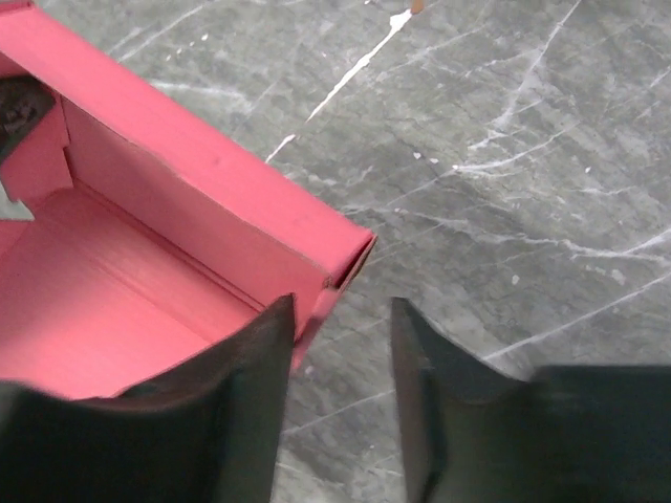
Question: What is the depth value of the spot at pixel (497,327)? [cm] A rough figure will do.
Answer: About 25 centimeters

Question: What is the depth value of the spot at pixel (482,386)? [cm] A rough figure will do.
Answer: About 7 centimeters

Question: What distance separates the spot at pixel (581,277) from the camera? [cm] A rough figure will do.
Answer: About 24 centimeters

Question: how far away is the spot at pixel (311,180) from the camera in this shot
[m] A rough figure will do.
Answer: About 0.29 meters

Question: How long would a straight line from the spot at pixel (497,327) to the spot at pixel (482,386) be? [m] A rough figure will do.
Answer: About 0.19 meters

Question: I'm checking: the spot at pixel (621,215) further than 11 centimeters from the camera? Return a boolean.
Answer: True

